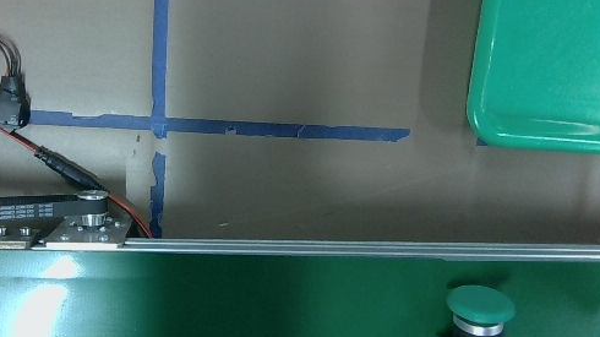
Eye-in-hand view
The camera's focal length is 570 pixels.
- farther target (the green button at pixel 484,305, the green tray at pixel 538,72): green tray
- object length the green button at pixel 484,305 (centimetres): 4
